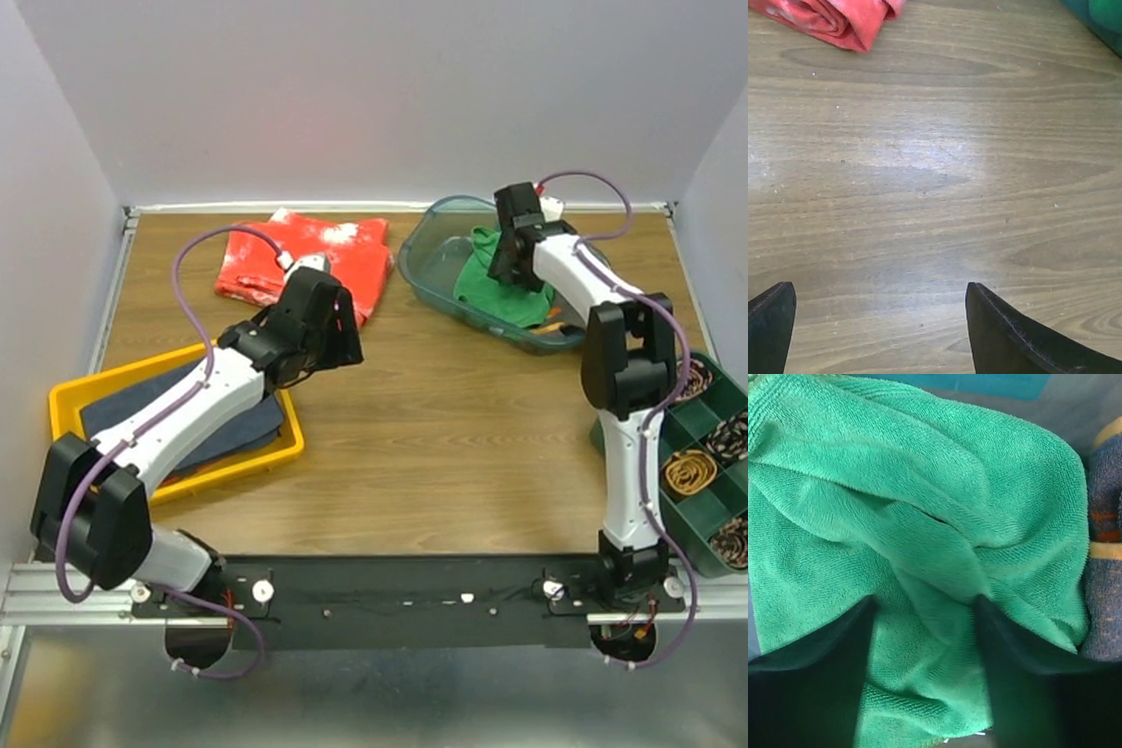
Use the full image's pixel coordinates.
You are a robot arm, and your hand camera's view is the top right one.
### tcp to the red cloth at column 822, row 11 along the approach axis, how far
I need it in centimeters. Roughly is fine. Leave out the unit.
17

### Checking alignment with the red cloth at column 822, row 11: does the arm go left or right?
left

